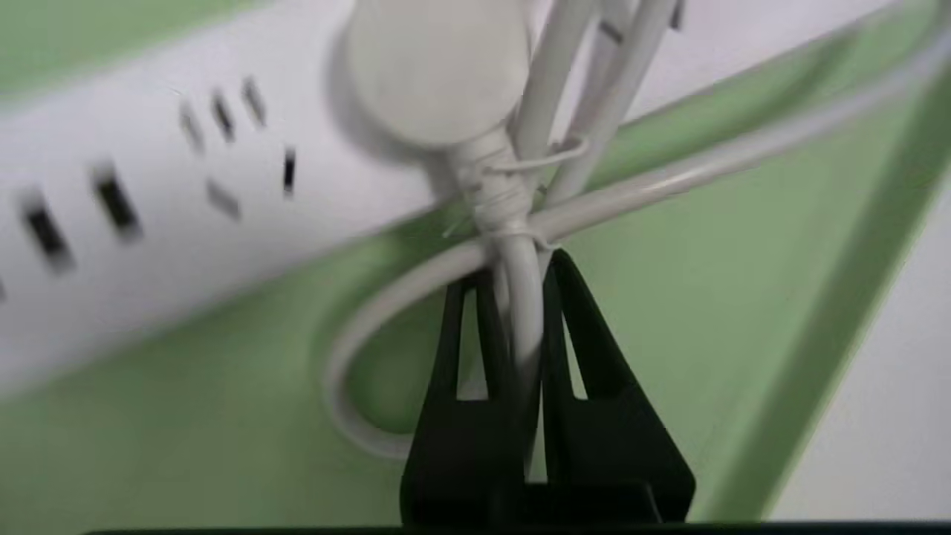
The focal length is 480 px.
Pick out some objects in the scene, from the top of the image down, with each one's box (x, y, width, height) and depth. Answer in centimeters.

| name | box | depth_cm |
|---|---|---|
| white power strip | [0, 0, 889, 393] | 8.6 |
| green tray | [0, 0, 951, 535] | 13.3 |

